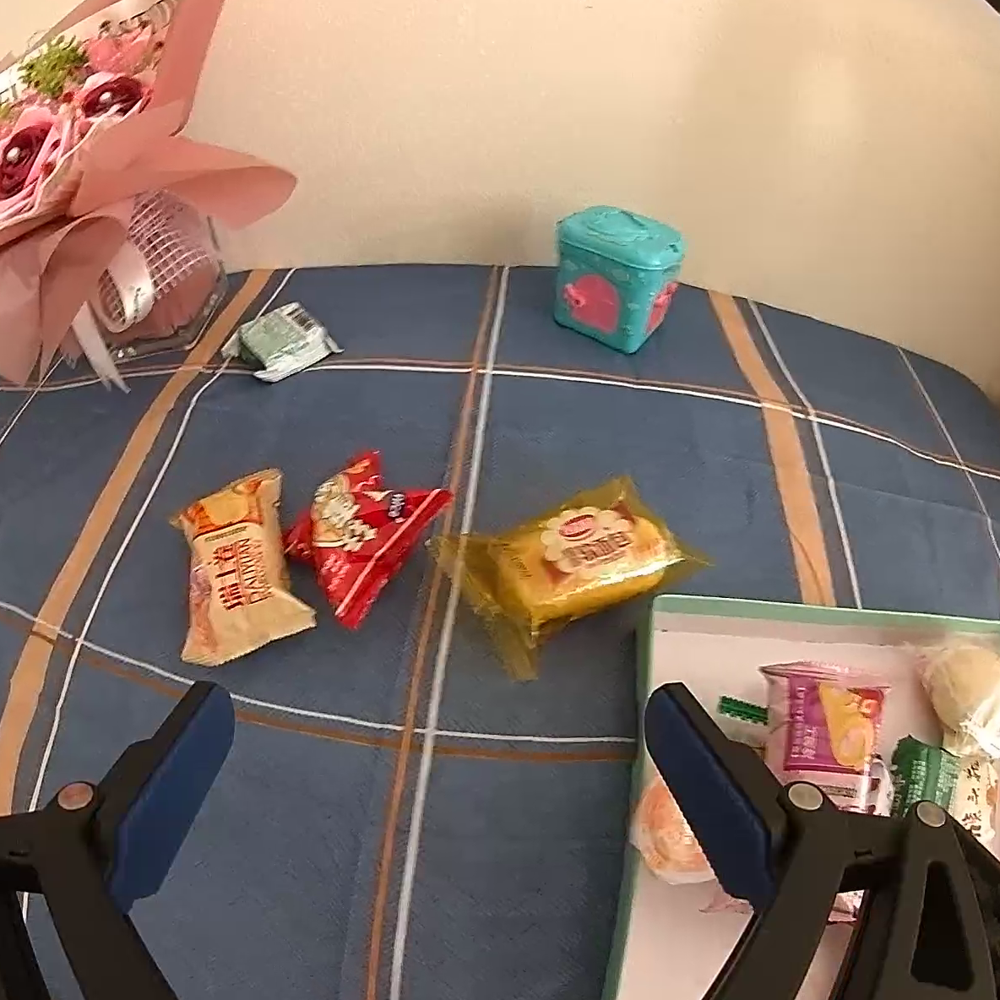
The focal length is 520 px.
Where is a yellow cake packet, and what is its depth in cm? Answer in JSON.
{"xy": [595, 551], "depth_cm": 20.3}
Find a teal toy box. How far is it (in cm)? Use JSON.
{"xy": [618, 257], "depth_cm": 28.1}
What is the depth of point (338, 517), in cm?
22.2
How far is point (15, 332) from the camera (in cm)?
24.3
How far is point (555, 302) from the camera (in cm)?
35.2
